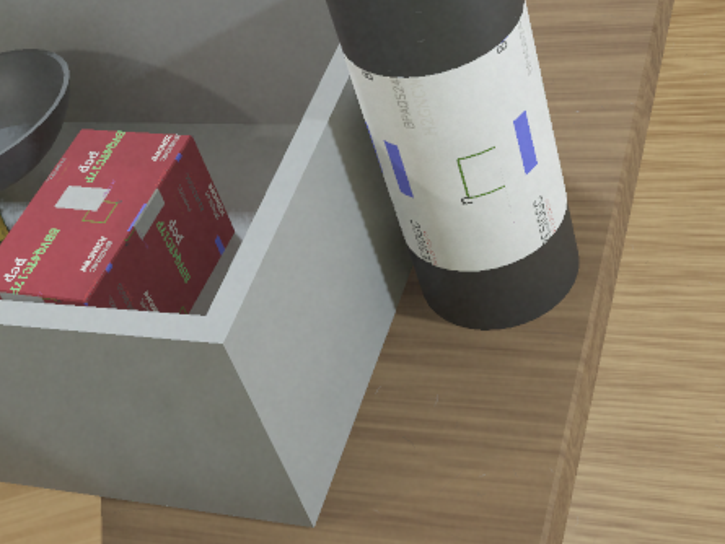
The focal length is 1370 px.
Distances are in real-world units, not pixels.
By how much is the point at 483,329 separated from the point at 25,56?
0.308 metres

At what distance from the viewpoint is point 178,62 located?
29.73 inches

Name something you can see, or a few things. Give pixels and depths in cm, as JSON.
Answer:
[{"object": "box", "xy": [116, 228], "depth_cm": 63.1}]

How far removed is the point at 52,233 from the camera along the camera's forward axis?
0.641 metres

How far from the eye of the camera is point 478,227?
58.3 cm

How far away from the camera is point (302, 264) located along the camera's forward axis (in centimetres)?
55.3

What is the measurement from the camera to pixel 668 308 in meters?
1.432

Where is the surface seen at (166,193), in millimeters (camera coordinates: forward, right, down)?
(652, -93, -38)

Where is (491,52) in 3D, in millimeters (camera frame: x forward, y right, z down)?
(527, 49, -84)

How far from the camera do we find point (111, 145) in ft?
2.222

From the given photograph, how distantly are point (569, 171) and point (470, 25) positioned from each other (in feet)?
0.627

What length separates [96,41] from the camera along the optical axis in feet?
2.501

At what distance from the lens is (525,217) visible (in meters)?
0.587
